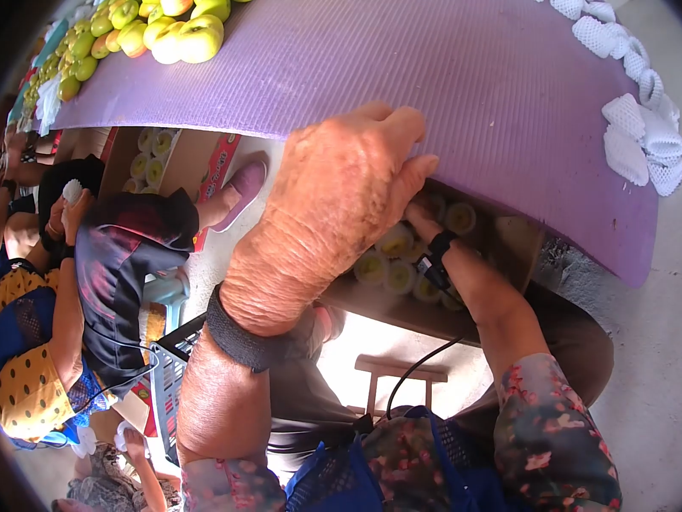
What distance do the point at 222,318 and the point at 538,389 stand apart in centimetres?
24.9

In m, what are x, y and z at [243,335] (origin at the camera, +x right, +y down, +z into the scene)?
(-0.053, 0.042, 0.130)

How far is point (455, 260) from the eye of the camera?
14.01 inches

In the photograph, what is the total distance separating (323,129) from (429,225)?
338 mm

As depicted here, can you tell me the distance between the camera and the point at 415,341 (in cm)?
66.4

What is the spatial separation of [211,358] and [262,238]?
0.084m

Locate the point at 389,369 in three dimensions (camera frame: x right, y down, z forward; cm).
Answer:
(12.5, 30.2, 64.6)

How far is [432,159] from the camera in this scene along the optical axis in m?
0.151

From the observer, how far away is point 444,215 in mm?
565

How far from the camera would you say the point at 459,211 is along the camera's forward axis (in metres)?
0.560

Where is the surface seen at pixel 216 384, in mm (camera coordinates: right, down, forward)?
(-84, 83, 144)

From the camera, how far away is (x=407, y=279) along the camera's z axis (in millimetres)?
585

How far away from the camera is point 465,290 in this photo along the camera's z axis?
33.0cm

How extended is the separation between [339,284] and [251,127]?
43.6 centimetres

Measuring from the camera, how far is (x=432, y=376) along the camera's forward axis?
2.063ft

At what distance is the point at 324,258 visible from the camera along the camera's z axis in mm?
129
